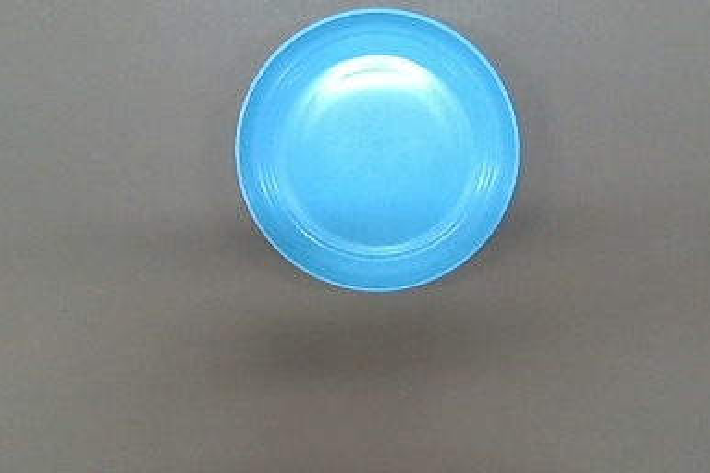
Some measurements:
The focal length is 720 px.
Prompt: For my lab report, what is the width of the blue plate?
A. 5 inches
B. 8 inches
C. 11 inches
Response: B.

